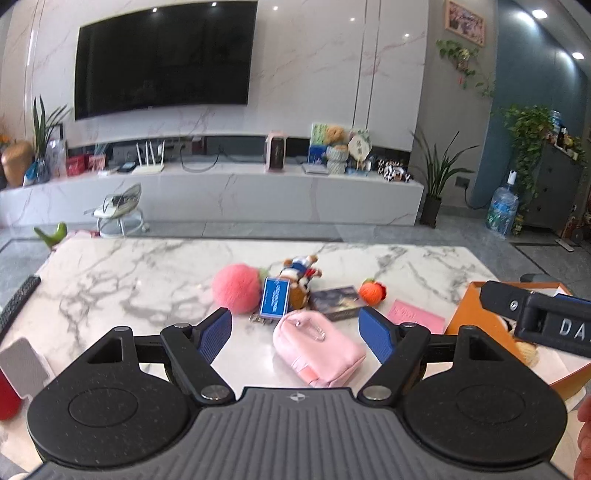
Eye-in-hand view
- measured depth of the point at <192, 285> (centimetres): 49
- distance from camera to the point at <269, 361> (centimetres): 36
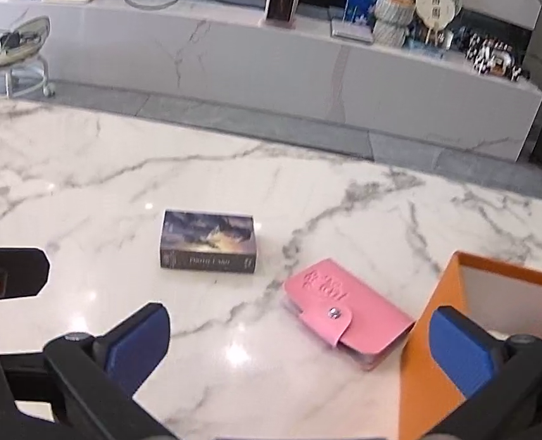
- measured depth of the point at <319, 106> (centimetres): 164
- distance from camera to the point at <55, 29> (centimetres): 152
